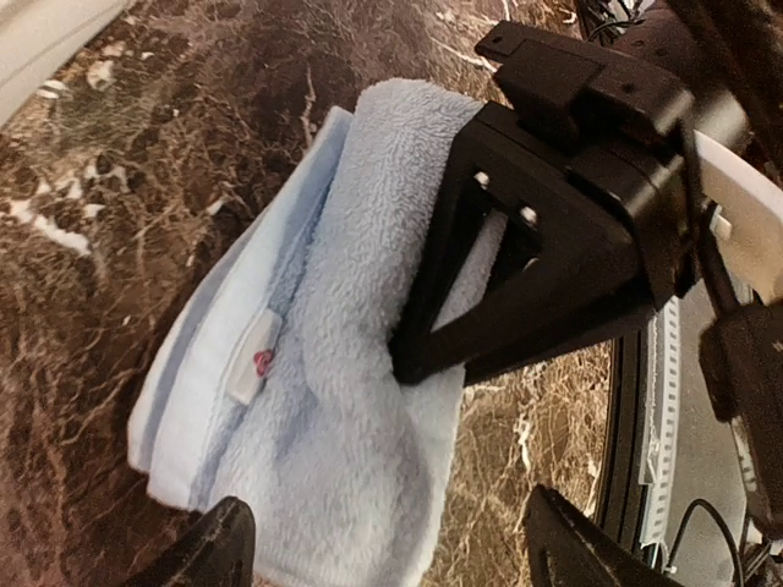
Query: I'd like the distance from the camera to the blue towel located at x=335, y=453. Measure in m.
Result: The depth is 0.120m.
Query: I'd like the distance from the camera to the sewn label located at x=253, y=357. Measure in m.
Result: The depth is 0.129m.
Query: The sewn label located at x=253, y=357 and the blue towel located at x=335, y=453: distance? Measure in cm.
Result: 3.9cm or so.
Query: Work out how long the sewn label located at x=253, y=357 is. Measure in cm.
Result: Estimated 3.0cm.
